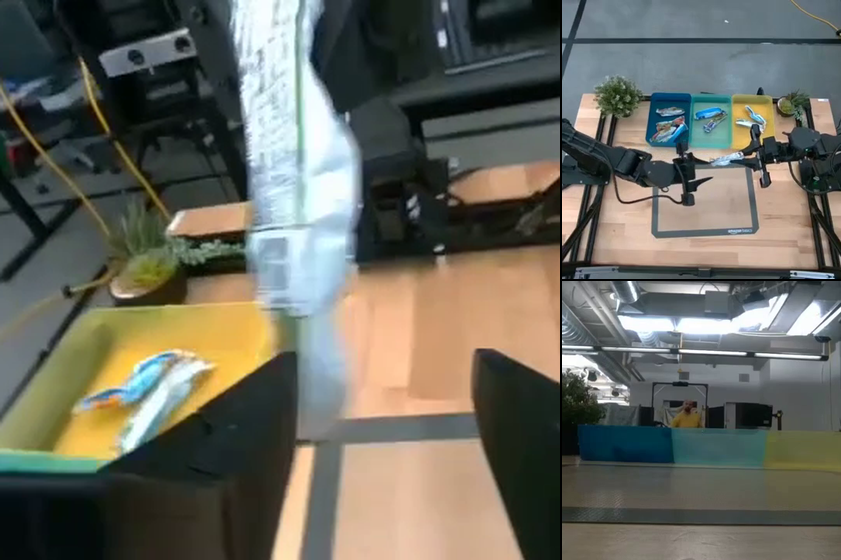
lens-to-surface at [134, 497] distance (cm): 4
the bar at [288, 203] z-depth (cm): 11
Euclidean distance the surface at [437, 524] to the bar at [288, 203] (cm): 35
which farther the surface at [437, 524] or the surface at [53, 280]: surface at [53, 280]
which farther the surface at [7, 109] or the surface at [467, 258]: surface at [7, 109]
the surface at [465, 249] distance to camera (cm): 58
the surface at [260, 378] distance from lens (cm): 9
